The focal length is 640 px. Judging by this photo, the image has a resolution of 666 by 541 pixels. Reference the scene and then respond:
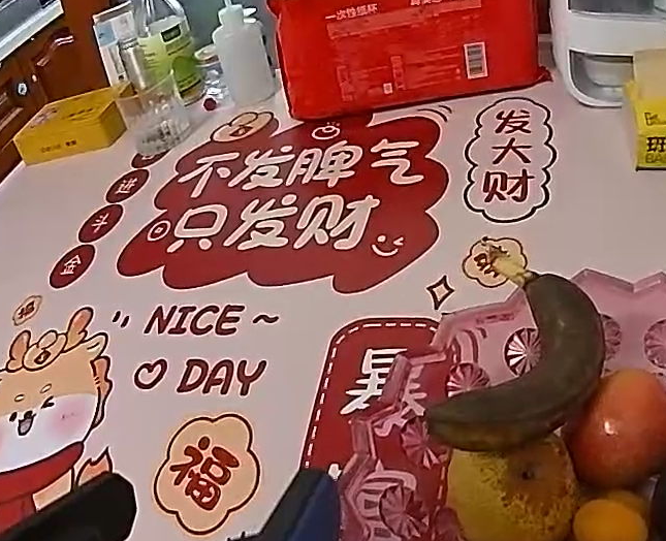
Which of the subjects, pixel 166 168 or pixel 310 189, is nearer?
pixel 310 189

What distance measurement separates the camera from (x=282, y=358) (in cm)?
46.1

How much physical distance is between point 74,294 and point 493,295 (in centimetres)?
40.5

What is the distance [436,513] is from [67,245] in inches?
20.85

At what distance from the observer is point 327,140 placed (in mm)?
681

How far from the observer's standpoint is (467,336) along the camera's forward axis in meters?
0.351

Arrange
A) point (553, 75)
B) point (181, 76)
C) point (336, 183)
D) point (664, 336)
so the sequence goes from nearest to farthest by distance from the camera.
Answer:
point (664, 336) < point (336, 183) < point (553, 75) < point (181, 76)

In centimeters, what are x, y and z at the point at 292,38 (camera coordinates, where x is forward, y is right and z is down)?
(65.2, -5.4, -24.7)

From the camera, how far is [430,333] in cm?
44.1

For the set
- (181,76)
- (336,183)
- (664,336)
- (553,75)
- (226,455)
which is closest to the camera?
(664,336)

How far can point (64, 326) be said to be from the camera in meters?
0.565

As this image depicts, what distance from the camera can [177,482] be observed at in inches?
15.90

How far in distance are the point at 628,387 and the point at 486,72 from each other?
46.7 centimetres

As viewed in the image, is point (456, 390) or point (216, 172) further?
point (216, 172)

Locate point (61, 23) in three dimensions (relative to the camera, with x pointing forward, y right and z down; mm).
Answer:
(1845, -944, -796)

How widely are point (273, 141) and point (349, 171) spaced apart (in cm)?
13.1

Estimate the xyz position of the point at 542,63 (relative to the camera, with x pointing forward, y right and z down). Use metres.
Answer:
(0.702, 0.240, -0.254)

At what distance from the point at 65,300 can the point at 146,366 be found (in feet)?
0.524

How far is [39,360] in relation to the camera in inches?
21.18

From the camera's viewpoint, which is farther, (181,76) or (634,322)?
(181,76)

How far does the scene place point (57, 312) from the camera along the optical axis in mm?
583

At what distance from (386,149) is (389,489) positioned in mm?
408

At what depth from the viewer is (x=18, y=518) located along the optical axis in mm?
416
